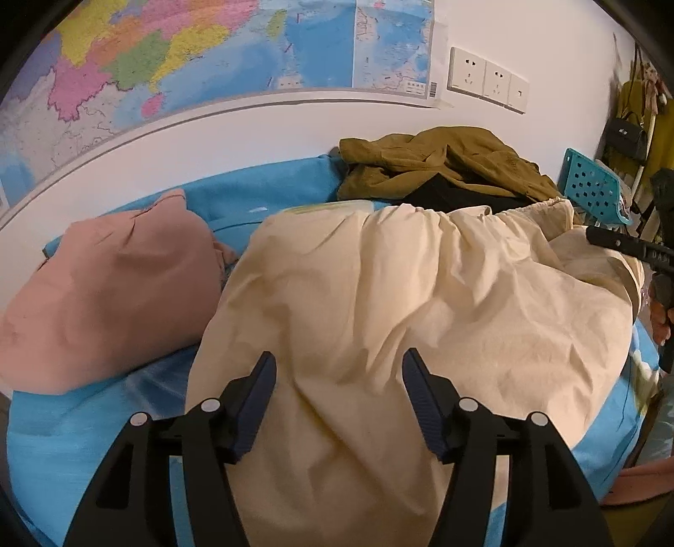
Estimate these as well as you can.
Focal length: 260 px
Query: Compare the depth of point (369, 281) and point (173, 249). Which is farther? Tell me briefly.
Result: Farther: point (173, 249)
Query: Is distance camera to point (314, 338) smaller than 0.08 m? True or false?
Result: false
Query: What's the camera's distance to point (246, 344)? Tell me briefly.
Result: Roughly 0.132 m from the viewpoint.
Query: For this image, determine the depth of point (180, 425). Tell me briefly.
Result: Estimated at 0.065 m.
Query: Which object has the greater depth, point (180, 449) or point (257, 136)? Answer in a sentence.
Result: That would be point (257, 136).
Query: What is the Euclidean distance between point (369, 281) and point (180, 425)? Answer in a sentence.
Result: They're about 0.129 m apart.
